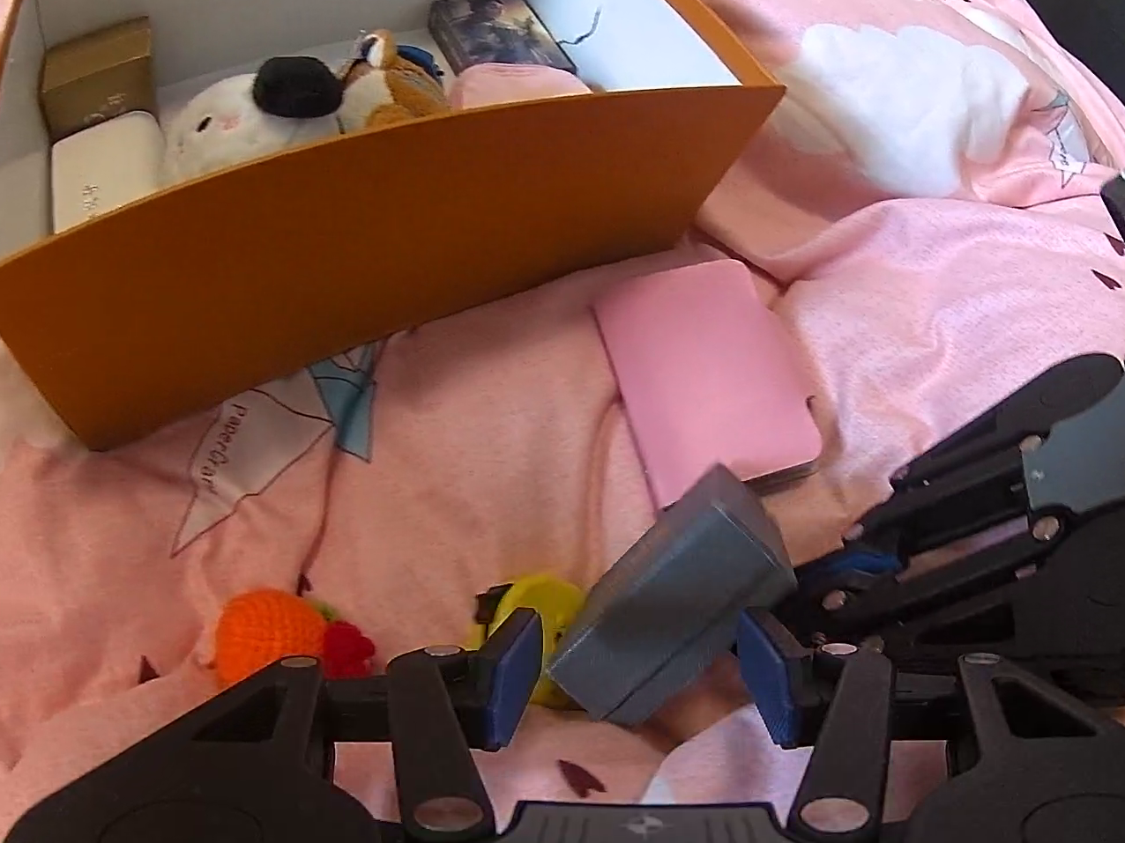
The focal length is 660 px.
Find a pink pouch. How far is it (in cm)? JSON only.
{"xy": [707, 368], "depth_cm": 27.2}
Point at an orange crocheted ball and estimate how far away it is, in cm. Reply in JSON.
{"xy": [261, 626], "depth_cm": 18.0}
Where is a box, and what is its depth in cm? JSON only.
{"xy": [167, 305], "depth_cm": 15.7}
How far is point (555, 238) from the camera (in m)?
0.261
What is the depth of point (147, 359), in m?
0.171
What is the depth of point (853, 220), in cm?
31.4
